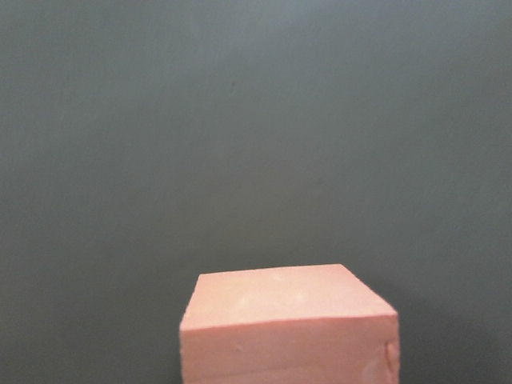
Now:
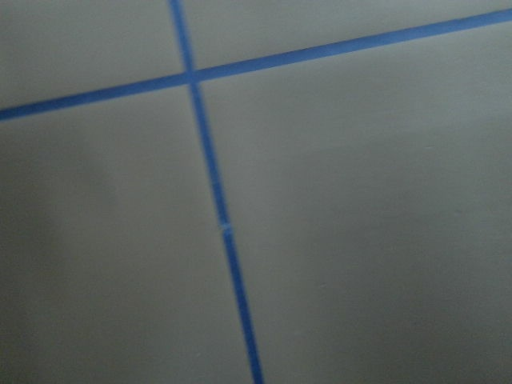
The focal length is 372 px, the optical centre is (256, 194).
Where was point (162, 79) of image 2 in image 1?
out of view
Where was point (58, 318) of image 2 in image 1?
out of view
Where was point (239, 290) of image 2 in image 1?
out of view
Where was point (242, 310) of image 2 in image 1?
out of view
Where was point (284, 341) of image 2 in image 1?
out of view
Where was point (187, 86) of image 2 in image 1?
out of view
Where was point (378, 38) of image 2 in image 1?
out of view
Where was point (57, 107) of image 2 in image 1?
out of view
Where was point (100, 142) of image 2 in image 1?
out of view
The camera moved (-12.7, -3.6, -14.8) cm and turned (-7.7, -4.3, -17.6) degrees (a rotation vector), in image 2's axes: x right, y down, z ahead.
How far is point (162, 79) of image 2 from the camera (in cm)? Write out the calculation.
Same point in image 1: out of view, so can't triangulate
Depth ≈ 31.6 cm
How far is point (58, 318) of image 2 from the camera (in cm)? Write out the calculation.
Same point in image 1: out of view, so can't triangulate
Depth ≈ 34.2 cm
